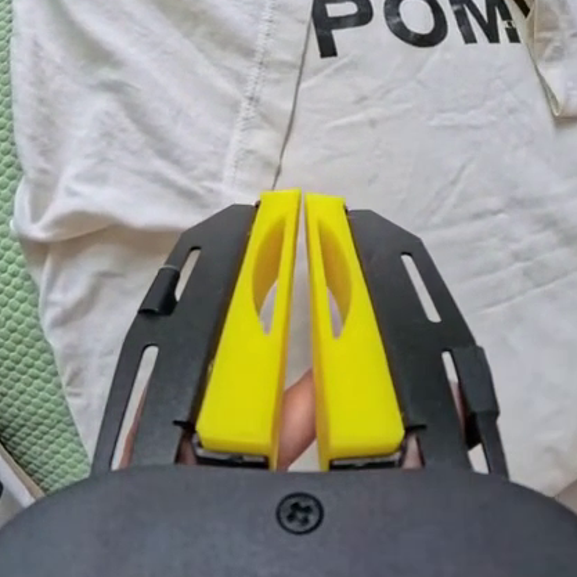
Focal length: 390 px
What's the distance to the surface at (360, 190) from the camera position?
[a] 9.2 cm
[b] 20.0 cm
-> [b]
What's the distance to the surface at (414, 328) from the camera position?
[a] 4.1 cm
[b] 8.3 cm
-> [b]
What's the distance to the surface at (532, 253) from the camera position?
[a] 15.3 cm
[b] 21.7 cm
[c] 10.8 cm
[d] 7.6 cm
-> [b]
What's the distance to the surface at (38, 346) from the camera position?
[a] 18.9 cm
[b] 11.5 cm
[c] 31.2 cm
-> [a]
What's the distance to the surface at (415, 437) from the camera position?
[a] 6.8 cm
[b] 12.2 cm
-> [a]
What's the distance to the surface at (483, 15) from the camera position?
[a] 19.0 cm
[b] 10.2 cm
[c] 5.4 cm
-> [a]
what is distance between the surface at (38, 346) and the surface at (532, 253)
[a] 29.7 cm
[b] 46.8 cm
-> [a]
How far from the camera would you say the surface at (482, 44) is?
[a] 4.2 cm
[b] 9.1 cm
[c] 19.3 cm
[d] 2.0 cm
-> [c]
